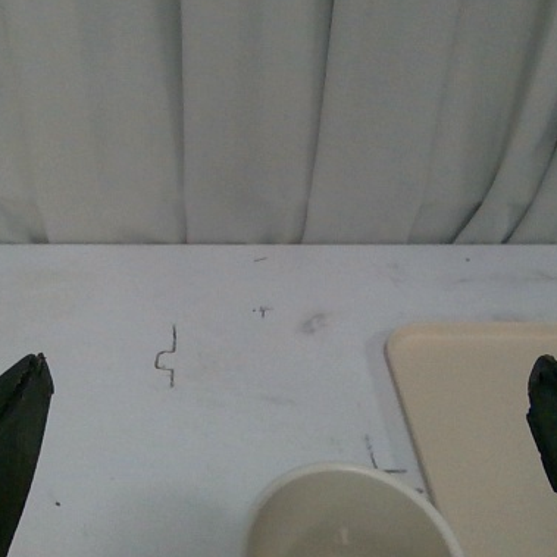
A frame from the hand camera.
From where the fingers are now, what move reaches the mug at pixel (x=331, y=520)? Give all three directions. Right by 4.7 cm, then down by 20.9 cm, then forward by 11.0 cm
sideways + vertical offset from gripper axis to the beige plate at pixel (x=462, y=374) Right by 17.7 cm, then down by 25.1 cm
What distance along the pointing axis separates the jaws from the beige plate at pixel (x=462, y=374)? About 26.3 cm
